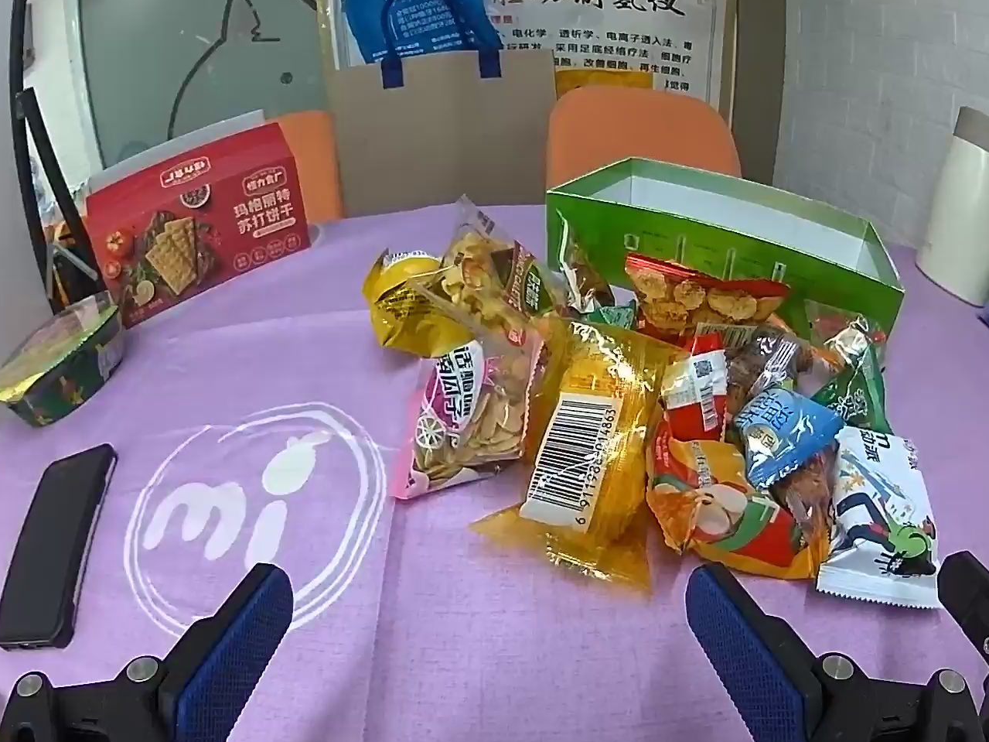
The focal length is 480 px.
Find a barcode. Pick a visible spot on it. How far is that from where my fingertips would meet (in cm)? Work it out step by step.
Where the fingertips would meet: at (489, 552), depth ≈ 13.1 cm
Barcode: at (589, 459), depth ≈ 16.3 cm
Ahead = object depth − fingertip depth = 16.3 − 13.1 = 3.2 cm
Right of the fingertips ≈ 3.5 cm
Down from the fingertips ≈ -2.4 cm
Distance = √(ahead² + right² + down²) = √(3.2² + 3.5² + (-2.4)²) = 5.3 cm
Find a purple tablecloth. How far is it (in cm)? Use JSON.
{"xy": [349, 699], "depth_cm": 14.4}
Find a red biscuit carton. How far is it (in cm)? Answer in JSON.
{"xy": [202, 227], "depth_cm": 38.4}
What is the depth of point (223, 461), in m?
0.23
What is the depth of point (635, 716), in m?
0.14
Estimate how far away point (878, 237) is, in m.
0.30
